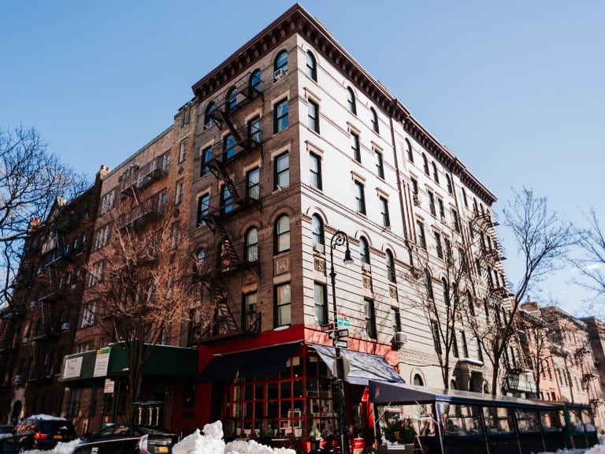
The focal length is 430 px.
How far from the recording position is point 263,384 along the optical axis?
19.9 metres

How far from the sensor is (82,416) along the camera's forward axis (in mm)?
28922

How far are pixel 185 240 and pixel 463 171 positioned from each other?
91.1 feet

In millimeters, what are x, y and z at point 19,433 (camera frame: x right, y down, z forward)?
(-12124, 8852, 18516)

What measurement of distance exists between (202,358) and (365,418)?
871cm

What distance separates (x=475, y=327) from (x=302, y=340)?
1411 centimetres

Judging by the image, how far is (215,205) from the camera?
26.1m

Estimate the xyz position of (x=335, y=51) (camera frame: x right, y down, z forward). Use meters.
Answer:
(2.07, -11.10, 27.39)

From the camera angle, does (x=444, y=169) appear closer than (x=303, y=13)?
No

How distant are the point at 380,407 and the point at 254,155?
1462cm

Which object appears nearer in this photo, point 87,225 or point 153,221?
point 153,221

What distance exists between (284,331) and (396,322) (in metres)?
8.82

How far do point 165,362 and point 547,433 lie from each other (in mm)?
19055

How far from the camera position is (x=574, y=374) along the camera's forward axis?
54875mm

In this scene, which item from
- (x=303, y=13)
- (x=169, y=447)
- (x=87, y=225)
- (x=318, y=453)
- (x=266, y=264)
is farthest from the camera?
(x=87, y=225)

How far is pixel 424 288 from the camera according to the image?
93.6 feet

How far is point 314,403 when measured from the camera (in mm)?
18625

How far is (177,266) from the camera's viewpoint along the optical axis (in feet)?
73.8

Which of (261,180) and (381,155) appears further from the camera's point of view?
(381,155)

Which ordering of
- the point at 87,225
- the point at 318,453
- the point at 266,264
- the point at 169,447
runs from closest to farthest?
the point at 169,447 → the point at 318,453 → the point at 266,264 → the point at 87,225

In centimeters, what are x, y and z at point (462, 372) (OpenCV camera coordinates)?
(1062, 967, 2878)

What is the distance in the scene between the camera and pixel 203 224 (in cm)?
2661

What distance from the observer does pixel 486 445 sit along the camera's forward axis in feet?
51.3
